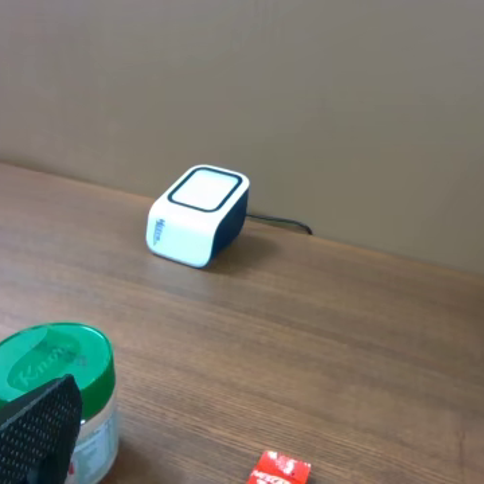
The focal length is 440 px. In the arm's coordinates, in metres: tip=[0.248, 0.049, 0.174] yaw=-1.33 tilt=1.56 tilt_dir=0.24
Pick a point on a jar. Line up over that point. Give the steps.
Jar: at (54, 350)
Spot straight below the gripper: below the picture
Gap right in the picture ≈ -0.121 m
Gap up in the picture ≈ 0.125 m
Picture right, in the arm's axes = (cos(yaw), sin(yaw)) = (cos(-1.33), sin(-1.33)) = (0.238, -0.971)
Picture up, in the arm's axes = (-sin(yaw), cos(yaw)) = (0.971, 0.238)
Move = gap right × picture right + gap up × picture up = -0.121 × (0.238, -0.971) + 0.125 × (0.971, 0.238) = (0.093, 0.147) m
Target = tip + move = (0.248, 0.049) + (0.093, 0.147) = (0.341, 0.196) m
Distance to move = √(0.093² + 0.147²) = 0.174 m
Lined up before moving (within 0.02 m)? 0.174 ≥ 0.02, so no
